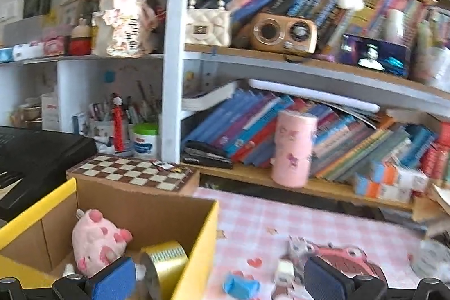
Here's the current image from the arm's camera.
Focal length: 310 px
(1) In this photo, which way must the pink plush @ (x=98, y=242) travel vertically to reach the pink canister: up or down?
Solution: up
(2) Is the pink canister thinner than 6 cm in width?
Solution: no
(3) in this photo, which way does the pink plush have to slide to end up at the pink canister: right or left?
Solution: right
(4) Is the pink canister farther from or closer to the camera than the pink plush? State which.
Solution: farther
